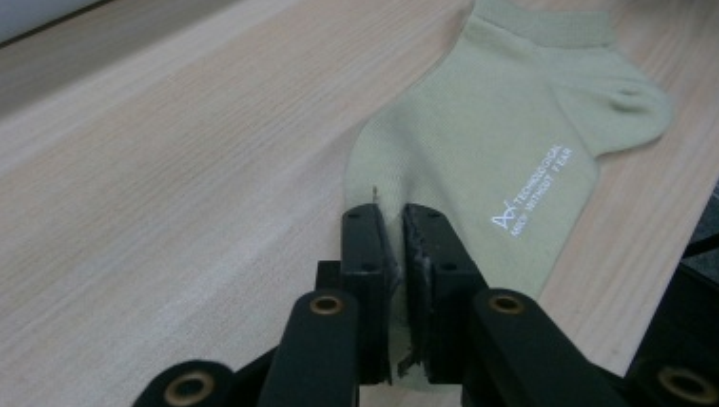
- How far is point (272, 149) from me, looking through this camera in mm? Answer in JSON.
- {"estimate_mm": 154}
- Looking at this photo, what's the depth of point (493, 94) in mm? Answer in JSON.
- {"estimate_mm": 181}
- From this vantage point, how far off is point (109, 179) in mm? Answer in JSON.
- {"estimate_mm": 138}
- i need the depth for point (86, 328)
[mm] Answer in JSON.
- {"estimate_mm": 116}
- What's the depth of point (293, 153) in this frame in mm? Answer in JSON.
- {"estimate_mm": 155}
